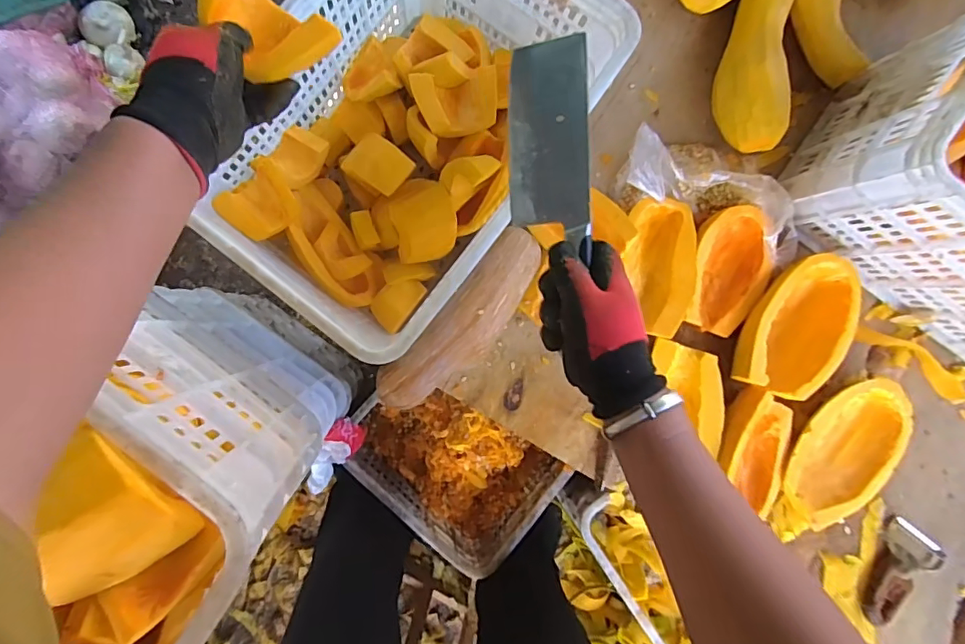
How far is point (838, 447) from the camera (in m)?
0.779
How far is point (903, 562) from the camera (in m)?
0.788
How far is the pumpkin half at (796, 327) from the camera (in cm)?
81.7
